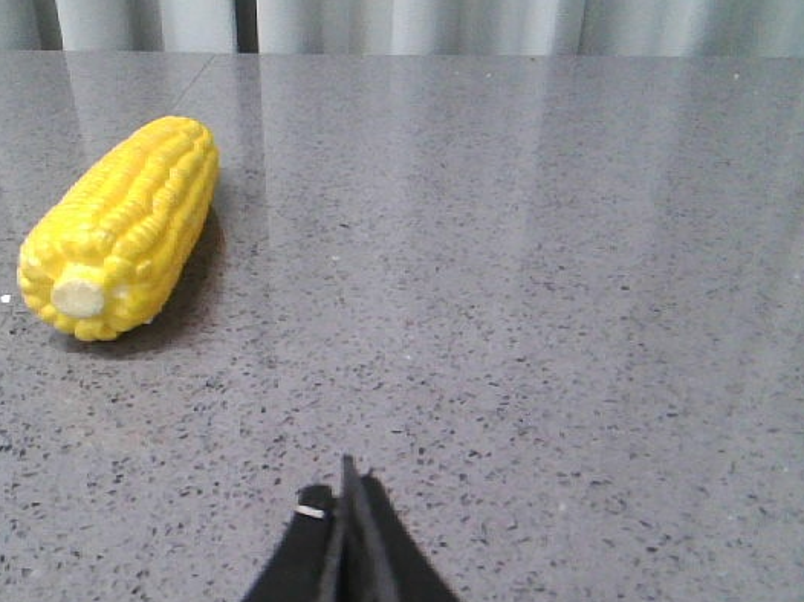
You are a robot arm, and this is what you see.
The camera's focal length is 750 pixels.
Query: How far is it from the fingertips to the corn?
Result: Close to 15.7 cm.
